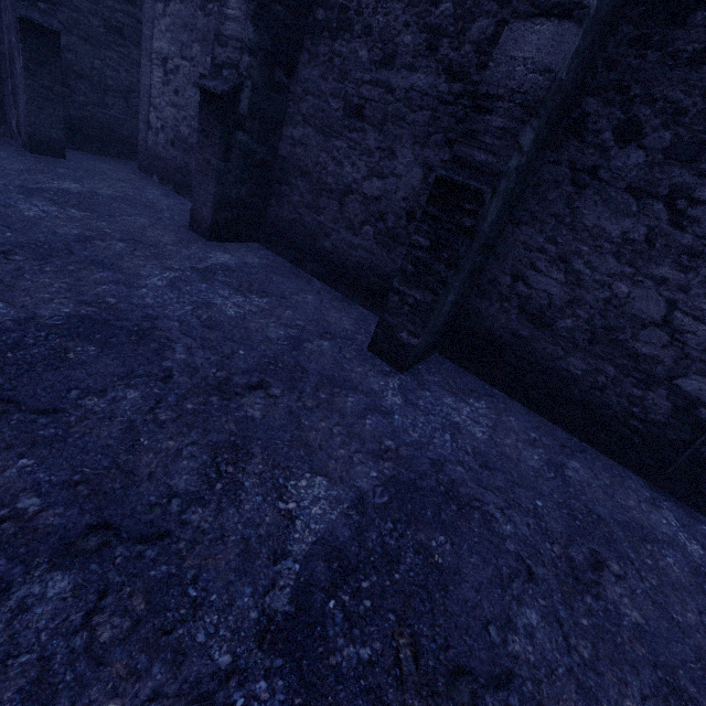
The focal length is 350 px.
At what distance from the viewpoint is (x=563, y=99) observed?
12.0 feet

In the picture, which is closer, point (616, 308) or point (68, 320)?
point (68, 320)

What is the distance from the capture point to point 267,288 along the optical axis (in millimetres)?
5469

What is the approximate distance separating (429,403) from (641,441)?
2629 mm

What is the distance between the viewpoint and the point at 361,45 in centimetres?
509

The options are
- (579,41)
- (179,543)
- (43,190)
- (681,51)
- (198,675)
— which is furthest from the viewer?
(43,190)

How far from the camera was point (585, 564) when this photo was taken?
290 cm

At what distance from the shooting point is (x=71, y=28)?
752cm

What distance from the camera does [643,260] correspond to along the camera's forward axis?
3.89m

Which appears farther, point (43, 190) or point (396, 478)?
point (43, 190)

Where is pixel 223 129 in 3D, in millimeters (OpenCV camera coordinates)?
(-2014, -3471, 5484)

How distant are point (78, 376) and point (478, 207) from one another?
153 inches

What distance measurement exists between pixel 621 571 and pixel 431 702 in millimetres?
2190

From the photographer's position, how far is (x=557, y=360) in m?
4.59

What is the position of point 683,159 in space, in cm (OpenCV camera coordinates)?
(331, -194, 354)

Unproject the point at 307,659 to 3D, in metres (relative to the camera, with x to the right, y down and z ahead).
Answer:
(-0.23, 1.54, 1.78)

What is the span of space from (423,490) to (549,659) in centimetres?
126

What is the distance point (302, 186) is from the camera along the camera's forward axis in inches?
246

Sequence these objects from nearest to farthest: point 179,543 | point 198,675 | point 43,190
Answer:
point 198,675 < point 179,543 < point 43,190

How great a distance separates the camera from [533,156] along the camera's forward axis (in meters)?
3.95

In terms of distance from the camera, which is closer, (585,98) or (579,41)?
(579,41)

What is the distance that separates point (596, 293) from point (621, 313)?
13.8 inches

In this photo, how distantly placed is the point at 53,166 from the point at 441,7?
24.9 feet
